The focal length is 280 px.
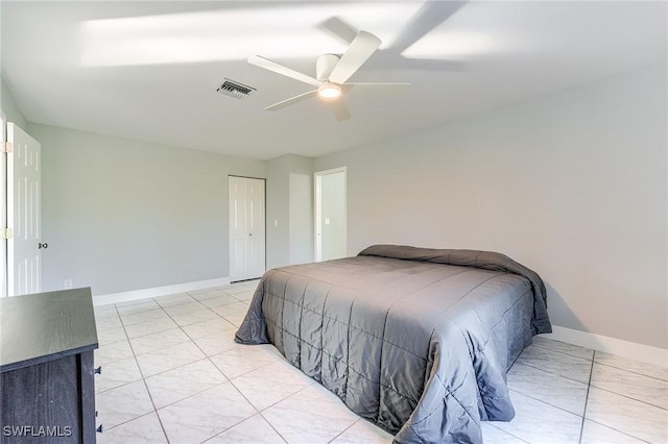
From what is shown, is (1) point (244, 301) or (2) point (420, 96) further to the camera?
(1) point (244, 301)

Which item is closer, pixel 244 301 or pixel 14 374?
pixel 14 374

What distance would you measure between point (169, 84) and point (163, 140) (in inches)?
76.8

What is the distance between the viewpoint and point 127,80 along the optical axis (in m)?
2.32

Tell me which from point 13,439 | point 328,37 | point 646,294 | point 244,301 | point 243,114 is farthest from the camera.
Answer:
point 244,301

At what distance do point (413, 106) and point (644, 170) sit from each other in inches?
75.5

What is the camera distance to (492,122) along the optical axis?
2.99 m

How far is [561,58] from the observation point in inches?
81.7

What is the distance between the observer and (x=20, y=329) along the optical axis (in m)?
1.00

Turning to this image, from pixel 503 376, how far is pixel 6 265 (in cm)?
351

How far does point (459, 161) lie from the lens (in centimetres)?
325

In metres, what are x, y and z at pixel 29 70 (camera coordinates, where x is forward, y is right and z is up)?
(2.16, -2.34, 1.17)

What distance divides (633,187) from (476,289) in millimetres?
1632

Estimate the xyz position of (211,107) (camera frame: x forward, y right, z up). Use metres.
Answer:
(2.88, -1.26, 1.17)

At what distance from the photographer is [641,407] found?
1.68 metres

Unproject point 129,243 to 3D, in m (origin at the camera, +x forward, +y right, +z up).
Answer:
(3.99, -2.90, -0.30)

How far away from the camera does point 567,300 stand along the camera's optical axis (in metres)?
2.55

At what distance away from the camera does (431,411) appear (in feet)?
4.24

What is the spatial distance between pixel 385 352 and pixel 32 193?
3469 millimetres

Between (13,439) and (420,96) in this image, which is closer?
(13,439)

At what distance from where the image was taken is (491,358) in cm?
149

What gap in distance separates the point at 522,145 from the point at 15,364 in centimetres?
361

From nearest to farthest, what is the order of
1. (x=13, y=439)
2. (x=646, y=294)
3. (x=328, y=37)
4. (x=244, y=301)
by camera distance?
(x=13, y=439) → (x=328, y=37) → (x=646, y=294) → (x=244, y=301)
